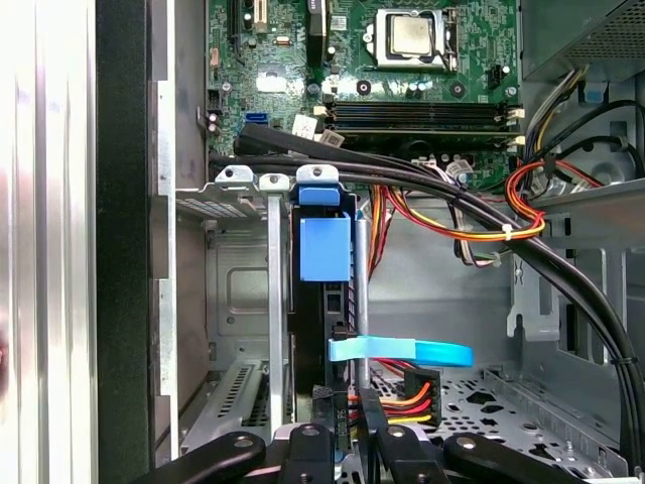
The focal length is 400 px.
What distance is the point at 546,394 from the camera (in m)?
0.28

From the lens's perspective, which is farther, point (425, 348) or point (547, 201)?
point (547, 201)

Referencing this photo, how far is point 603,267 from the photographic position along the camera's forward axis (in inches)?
8.94

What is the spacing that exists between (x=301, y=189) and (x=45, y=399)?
293 mm

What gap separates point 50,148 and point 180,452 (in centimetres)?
26.7

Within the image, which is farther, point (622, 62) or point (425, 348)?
point (622, 62)

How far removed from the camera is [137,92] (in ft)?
0.47

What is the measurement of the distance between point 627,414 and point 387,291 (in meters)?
0.17

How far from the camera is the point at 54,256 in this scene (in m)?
0.31

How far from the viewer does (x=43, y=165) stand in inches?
12.26

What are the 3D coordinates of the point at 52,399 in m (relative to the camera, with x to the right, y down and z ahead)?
(-0.212, 0.120, 0.310)

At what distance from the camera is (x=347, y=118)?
0.984 ft

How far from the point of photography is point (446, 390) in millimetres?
296

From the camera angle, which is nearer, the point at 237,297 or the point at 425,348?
the point at 425,348

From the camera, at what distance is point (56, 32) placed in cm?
31.3

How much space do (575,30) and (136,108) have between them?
0.918 ft

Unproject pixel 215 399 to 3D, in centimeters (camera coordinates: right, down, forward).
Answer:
(-6.2, 8.8, 23.0)

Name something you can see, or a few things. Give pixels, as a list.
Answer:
- flat blue cable [403, 352]
